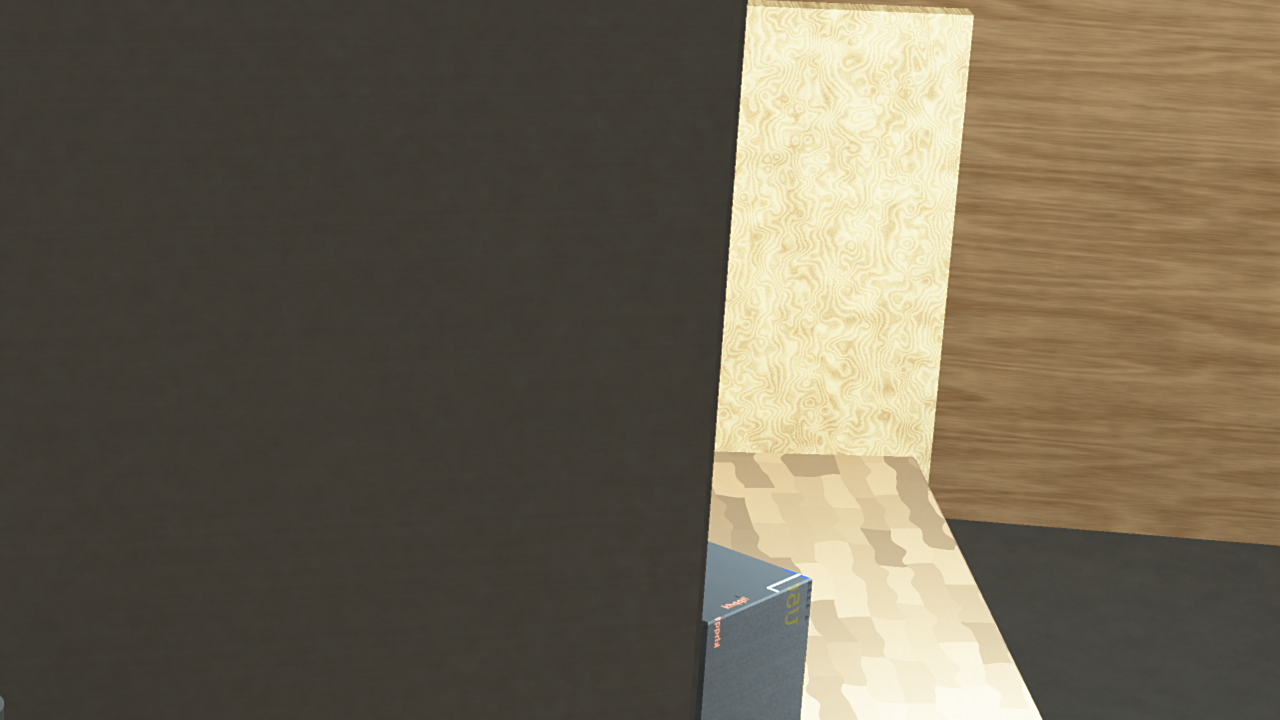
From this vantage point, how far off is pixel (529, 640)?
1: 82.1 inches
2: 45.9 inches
2
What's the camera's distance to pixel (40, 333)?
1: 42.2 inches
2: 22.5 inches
1
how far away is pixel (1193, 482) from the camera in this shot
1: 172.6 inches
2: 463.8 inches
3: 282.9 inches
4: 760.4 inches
1
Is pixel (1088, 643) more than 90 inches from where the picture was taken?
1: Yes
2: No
1
